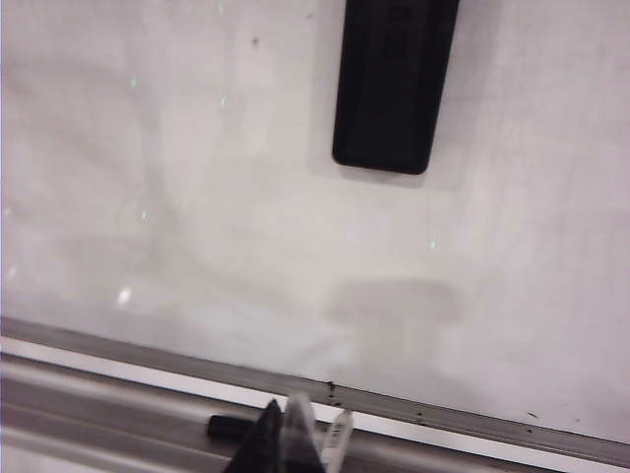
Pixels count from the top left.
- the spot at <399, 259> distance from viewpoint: 268 mm
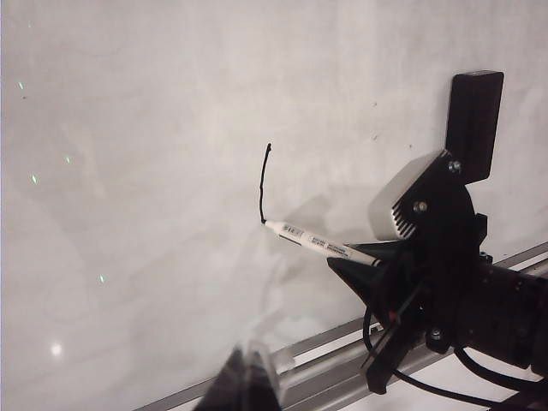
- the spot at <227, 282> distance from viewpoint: 396 mm
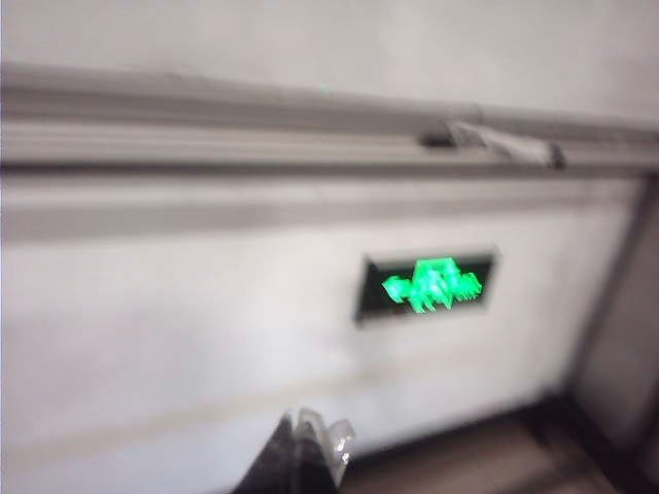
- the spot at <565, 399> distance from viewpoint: 1491 mm
